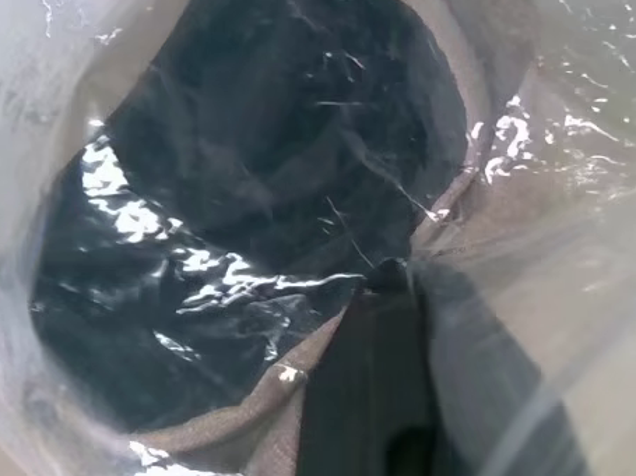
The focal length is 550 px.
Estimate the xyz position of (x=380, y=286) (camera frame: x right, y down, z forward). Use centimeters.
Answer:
(1.2, 0.9, 10.0)

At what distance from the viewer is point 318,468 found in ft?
0.223

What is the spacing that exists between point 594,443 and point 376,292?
0.051m

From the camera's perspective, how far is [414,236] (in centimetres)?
11.7

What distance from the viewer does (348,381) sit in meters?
0.075

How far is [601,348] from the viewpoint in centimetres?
9.8

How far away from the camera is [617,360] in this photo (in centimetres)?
9.8

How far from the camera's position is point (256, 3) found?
0.136 metres

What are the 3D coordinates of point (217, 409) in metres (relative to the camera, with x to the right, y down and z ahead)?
(-0.021, 0.036, 0.116)

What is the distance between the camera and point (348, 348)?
8.3cm

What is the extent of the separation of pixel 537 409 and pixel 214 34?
11.9cm

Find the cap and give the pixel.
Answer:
[263, 165]

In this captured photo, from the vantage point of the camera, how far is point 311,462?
6.9 cm
